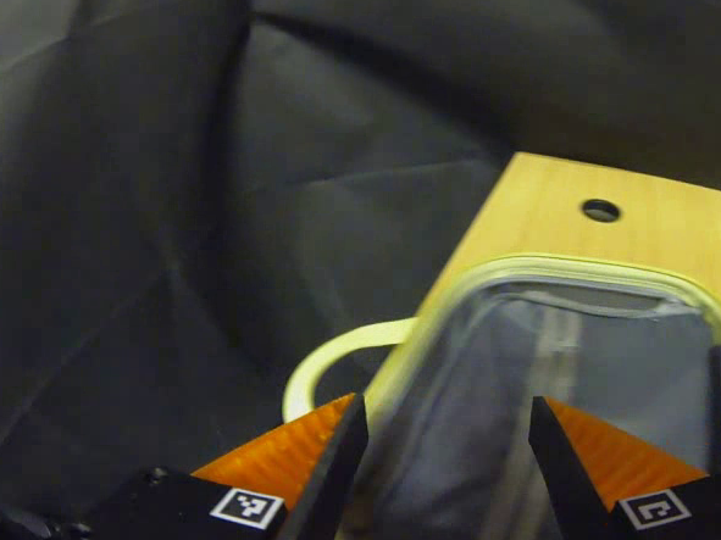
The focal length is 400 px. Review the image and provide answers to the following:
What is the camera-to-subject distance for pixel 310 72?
53.6cm

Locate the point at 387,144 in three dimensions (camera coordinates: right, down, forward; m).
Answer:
(0.038, -0.234, 0.613)

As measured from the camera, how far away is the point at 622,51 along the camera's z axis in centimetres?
32.7

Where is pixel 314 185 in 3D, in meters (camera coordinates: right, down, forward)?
(-0.083, -0.159, 0.648)

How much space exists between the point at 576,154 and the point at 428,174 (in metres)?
0.252

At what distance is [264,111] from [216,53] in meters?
0.138

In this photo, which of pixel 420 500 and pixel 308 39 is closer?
pixel 420 500

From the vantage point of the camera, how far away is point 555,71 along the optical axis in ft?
1.317

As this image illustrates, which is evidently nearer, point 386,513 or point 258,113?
point 386,513

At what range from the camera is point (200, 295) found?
61.7cm

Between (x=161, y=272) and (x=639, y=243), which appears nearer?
(x=639, y=243)

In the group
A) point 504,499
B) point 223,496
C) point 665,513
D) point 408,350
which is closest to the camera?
point 665,513

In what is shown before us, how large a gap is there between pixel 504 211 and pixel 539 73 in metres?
0.225

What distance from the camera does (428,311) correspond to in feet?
0.932

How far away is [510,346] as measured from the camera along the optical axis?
0.916 ft

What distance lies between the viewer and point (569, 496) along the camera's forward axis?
76 millimetres

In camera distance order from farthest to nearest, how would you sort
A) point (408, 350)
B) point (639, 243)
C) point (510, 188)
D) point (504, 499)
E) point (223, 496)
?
1. point (510, 188)
2. point (639, 243)
3. point (408, 350)
4. point (504, 499)
5. point (223, 496)

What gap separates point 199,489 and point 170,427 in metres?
0.685

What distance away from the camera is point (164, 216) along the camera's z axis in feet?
1.718

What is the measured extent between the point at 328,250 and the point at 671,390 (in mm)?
598

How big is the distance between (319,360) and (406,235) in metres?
0.478

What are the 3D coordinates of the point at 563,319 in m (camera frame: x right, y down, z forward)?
(0.163, 0.049, 0.285)

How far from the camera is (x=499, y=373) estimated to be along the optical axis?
26.4cm
